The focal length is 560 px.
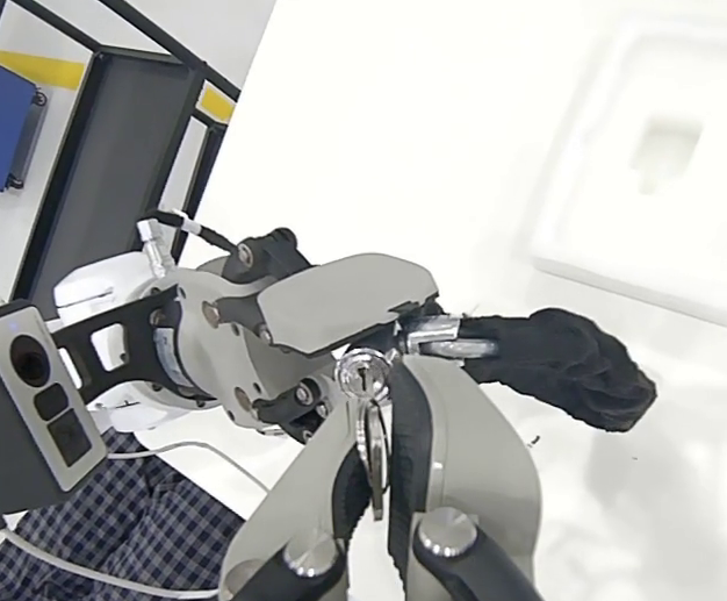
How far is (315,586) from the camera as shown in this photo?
0.074 meters

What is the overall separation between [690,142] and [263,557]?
457 millimetres

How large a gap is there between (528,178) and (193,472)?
480 millimetres

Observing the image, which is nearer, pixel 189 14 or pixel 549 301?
pixel 549 301

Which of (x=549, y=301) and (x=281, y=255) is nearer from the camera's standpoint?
(x=281, y=255)

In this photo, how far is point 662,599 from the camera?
0.370 m

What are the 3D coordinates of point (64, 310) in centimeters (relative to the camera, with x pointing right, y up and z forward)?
(-18.8, -0.7, 35.5)

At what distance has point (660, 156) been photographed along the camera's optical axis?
430 mm

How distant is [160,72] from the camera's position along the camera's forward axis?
117.3cm

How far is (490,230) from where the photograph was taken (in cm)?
51.4

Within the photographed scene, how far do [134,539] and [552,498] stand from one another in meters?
0.590

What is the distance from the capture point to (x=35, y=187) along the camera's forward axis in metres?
2.022

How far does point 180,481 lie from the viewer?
78.0 centimetres

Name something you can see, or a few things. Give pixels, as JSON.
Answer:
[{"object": "keyhole", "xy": [364, 374]}]

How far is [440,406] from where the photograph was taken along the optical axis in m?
0.104

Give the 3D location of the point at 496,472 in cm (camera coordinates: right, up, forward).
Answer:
(2.3, -3.0, 9.3)

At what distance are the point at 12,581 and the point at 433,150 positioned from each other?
32.88 inches

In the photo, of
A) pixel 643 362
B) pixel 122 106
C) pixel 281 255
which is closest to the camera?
pixel 281 255
